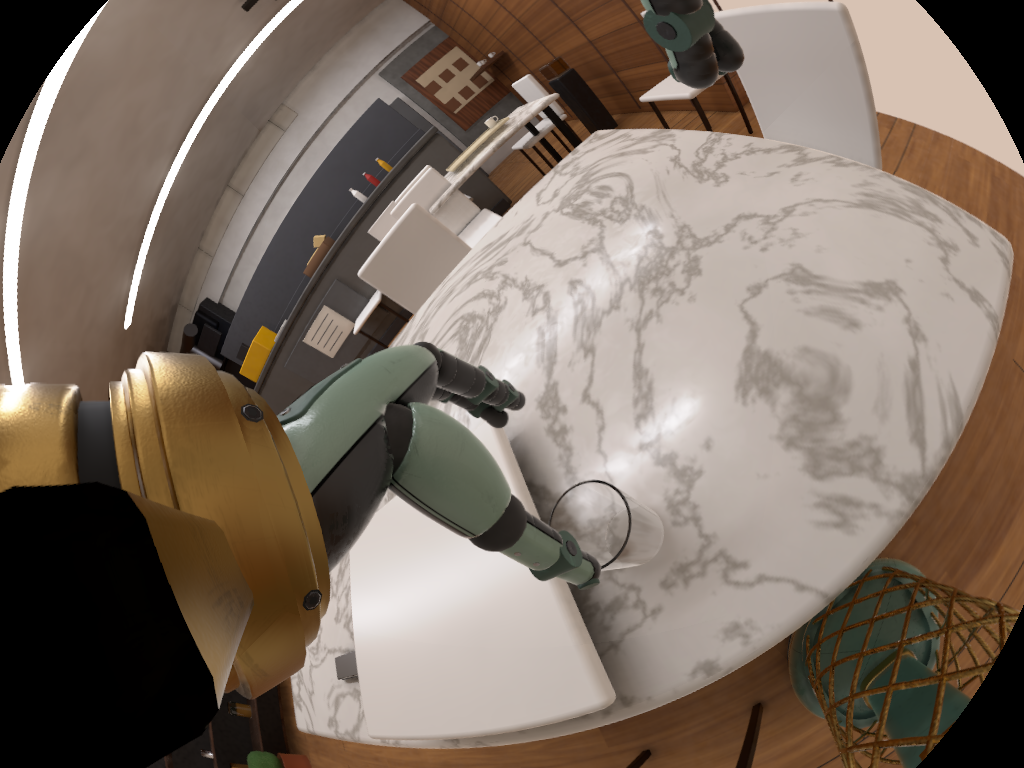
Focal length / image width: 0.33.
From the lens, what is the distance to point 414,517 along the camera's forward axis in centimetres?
39.7

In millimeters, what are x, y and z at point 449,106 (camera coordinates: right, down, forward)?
(-878, -3899, 3538)

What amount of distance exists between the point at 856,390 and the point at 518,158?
4783mm

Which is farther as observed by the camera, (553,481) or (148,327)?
(148,327)

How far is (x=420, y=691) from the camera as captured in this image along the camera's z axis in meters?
0.239

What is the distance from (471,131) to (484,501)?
5.336 m

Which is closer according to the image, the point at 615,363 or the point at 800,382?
the point at 800,382

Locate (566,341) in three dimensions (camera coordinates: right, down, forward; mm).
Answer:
(74, -57, 447)

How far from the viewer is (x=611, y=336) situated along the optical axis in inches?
15.57

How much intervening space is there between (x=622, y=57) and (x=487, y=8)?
1688 millimetres

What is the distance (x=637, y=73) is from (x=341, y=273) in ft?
10.730

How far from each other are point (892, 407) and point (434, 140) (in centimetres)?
334.2

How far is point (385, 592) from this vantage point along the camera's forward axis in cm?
35.3

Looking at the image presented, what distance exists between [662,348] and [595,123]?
313.1cm

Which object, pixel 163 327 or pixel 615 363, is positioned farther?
pixel 163 327

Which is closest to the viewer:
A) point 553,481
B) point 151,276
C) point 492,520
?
point 492,520

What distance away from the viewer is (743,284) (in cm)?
29.2

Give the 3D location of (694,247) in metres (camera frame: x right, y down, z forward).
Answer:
(0.232, -0.173, 0.359)

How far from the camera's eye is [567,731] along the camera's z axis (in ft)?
0.640

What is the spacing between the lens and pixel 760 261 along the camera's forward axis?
284 mm

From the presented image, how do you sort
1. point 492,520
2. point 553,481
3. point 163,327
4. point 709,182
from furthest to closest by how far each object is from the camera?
point 163,327 > point 709,182 > point 553,481 > point 492,520

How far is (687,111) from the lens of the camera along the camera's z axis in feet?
5.858

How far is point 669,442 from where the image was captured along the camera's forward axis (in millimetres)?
287
